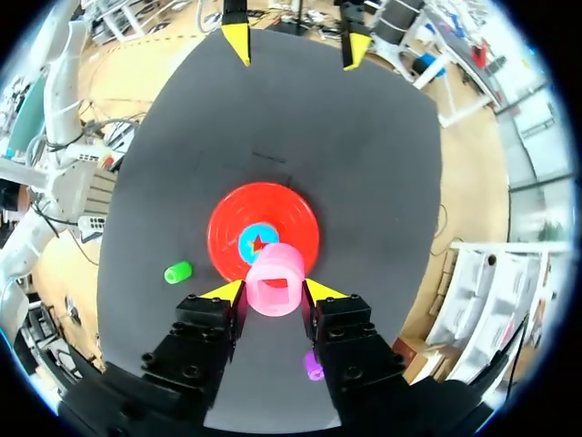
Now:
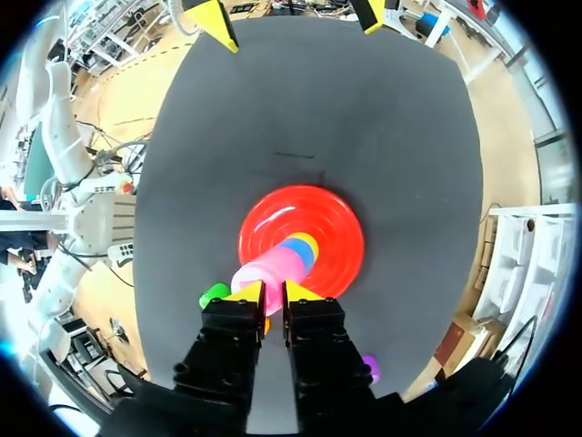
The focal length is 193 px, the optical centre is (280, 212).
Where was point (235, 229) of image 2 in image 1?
[205, 216]
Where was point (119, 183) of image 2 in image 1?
[103, 155]
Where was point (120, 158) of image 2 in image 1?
[103, 134]
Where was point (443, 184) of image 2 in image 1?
[402, 204]
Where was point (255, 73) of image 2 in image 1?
[251, 79]
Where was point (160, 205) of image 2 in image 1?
[140, 183]
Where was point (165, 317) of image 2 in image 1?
[125, 294]
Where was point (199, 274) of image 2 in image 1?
[165, 253]
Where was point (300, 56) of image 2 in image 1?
[294, 72]
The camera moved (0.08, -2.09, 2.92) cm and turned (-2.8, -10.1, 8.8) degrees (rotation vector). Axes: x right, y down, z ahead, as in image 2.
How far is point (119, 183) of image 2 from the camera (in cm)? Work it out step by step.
Same point in image 1: (103, 155)
Lens distortion: too large to triangulate
Depth ~ 37.3 cm
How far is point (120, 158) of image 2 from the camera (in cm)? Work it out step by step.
Same point in image 1: (103, 134)
Lens distortion: too large to triangulate
Depth ~ 81.8 cm
